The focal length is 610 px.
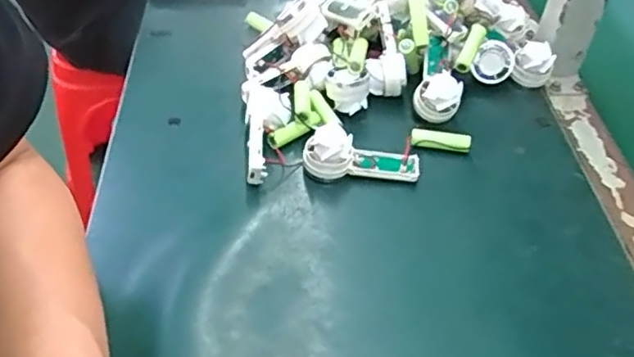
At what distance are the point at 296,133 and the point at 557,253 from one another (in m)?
0.235

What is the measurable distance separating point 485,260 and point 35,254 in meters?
0.319

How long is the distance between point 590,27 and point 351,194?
0.314 metres

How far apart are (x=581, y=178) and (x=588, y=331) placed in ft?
0.529

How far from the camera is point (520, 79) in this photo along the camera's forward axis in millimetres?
619

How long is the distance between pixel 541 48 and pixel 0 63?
1.613ft

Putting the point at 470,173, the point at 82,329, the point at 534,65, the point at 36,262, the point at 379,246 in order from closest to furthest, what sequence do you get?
1. the point at 82,329
2. the point at 36,262
3. the point at 379,246
4. the point at 470,173
5. the point at 534,65

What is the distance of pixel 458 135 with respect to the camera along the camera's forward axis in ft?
1.757

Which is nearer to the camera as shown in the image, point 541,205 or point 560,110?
point 541,205

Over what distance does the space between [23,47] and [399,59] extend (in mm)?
337

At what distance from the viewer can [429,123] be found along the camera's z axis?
56.3cm

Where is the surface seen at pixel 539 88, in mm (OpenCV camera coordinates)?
(225, -91, 616)

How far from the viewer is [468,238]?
48.9 cm

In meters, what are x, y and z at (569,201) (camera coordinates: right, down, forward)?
(0.214, 0.020, 0.516)

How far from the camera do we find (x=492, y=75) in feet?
2.034

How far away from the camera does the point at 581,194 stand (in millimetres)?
524

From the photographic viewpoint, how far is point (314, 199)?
498mm

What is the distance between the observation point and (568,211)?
50.8cm

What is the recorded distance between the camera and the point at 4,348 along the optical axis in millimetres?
275

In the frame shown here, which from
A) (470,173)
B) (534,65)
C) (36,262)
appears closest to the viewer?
(36,262)

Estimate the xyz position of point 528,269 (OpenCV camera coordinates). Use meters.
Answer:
(0.162, 0.070, 0.465)

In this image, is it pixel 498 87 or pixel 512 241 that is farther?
pixel 498 87

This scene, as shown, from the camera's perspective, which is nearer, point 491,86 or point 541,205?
point 541,205
